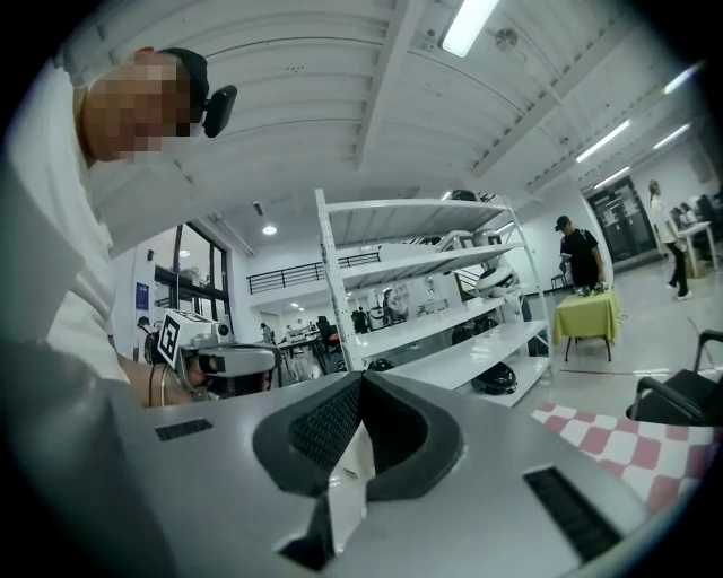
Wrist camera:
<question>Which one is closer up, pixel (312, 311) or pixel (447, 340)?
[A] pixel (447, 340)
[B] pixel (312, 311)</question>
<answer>[A]</answer>
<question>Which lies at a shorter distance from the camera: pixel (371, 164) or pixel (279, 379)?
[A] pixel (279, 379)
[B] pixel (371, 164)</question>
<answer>[B]</answer>
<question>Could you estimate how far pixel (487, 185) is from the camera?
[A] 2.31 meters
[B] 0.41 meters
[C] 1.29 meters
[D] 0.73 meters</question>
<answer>[A]</answer>
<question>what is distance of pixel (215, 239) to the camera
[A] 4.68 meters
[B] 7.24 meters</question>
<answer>[A]</answer>
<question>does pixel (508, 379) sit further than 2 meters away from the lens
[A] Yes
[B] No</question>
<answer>[B]</answer>
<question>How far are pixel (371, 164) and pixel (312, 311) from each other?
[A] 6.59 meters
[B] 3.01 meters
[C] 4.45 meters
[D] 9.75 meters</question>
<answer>[A]</answer>
